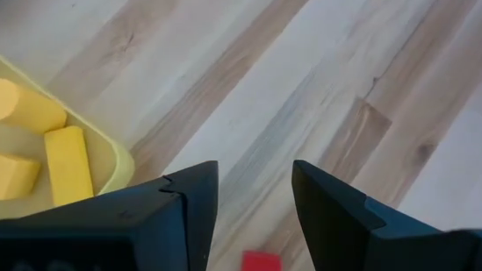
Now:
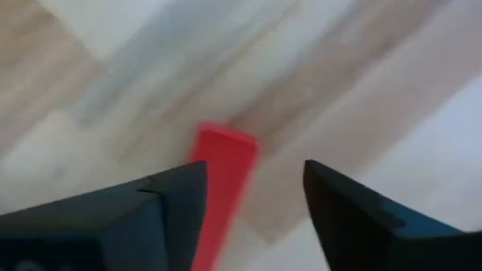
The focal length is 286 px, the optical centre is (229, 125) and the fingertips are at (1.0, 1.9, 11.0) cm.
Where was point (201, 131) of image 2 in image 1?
[245, 257]
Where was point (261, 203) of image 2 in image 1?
out of view
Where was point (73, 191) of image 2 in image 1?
out of view
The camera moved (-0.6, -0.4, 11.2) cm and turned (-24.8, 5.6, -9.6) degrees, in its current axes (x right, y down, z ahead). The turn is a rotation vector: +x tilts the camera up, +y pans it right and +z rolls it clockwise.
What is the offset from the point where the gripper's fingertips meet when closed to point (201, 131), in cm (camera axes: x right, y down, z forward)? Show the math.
Match in image 1: (245, 257)
Lens distortion: small
Corrected for the turn = (245, 257) rotated by (24.8, -5.6, 9.6) degrees = (206, 124)
Shift in y = 124 - 131 = -7 px, too small to triangulate
Estimated depth ≈ 14.0 cm
Right of the camera = (x - centre x) * depth / focal length = (201 - 229) * 14.0 / 286 = -1.4 cm
Down from the camera = (y - centre y) * depth / focal length = (131 - 125) * 14.0 / 286 = 0.3 cm
From the fingertips = (right, down, depth) - fingertips = (-1.4, 0.3, 14.0) - (1.0, 1.9, 11.0) = (-2.4, -1.6, 3.0) cm
Between the fingers? no
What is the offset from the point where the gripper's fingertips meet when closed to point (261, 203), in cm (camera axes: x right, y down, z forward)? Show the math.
Match in image 1: out of view, so can't triangulate
Estimated depth ≈ 15.5 cm
Right of the camera = (x - centre x) * depth / focal length = (261 - 229) * 15.5 / 286 = 1.7 cm
Down from the camera = (y - centre y) * depth / focal length = (203 - 125) * 15.5 / 286 = 4.2 cm
From the fingertips = (right, down, depth) - fingertips = (1.7, 4.2, 15.5) - (1.0, 1.9, 11.0) = (0.7, 2.3, 4.5) cm
Between the fingers? no
